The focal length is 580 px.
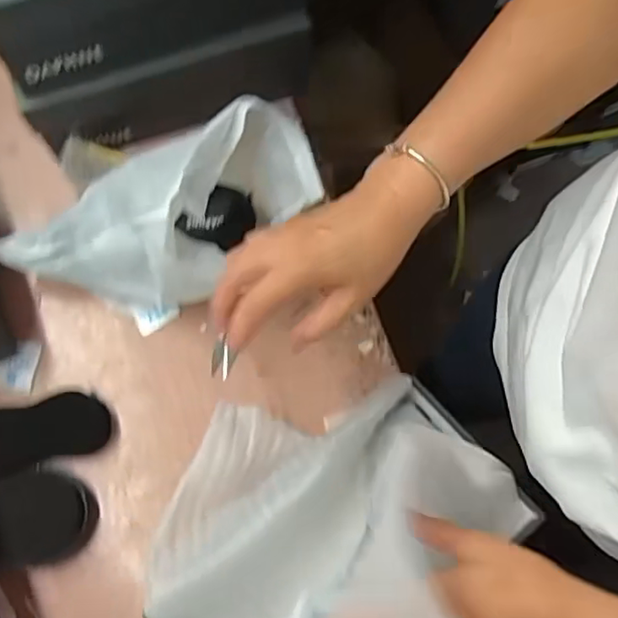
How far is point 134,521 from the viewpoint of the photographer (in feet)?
1.75

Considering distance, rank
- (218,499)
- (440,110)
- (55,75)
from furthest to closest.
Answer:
1. (55,75)
2. (218,499)
3. (440,110)

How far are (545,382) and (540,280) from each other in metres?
0.08

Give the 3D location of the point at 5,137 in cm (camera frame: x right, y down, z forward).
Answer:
(-35.4, -19.2, 68.7)

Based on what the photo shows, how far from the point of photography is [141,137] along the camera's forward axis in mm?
668

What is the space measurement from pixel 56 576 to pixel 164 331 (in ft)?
0.85

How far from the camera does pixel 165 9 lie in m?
0.56

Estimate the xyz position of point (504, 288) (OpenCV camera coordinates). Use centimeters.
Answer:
(17.4, -1.3, 54.1)

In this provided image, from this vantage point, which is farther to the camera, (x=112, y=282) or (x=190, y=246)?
(x=112, y=282)

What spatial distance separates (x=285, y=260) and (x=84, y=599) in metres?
0.38

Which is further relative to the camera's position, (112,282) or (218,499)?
(112,282)

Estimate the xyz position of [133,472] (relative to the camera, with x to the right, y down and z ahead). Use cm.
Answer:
(-17.6, 16.5, 55.1)

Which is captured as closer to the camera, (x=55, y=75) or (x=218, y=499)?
(x=218, y=499)

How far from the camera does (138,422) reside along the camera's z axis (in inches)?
22.44

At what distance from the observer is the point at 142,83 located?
0.60 metres

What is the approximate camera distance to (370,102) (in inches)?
47.36

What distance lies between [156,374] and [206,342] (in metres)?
0.06

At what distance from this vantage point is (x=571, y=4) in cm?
36.2

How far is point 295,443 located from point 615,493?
0.876ft

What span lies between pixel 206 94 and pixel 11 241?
9.93 inches

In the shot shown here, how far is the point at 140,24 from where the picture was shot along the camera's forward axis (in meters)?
0.57

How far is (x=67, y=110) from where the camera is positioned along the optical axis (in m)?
0.60

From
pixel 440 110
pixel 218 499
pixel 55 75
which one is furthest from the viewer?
pixel 55 75
